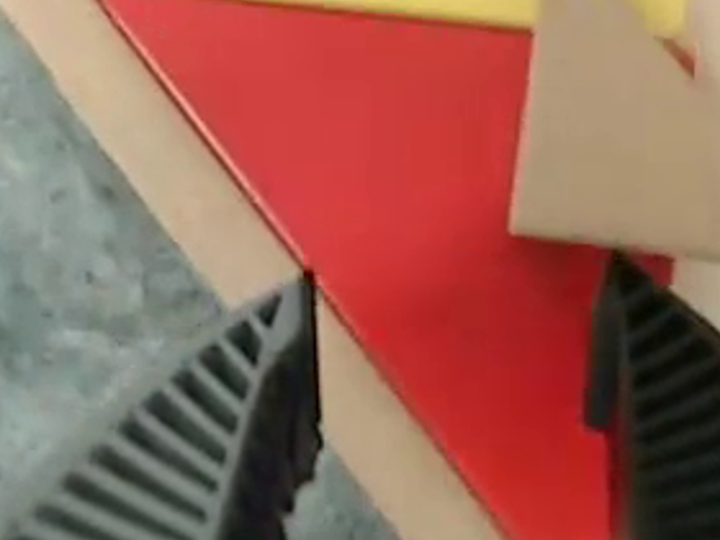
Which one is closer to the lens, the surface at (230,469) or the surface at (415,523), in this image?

The surface at (230,469).

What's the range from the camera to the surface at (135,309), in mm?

153 mm.

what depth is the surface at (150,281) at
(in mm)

152 mm.

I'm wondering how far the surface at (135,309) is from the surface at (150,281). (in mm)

4 mm.

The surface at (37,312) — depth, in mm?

155 mm.

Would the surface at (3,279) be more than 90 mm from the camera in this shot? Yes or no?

Yes.

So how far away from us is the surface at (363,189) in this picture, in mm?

137 mm.

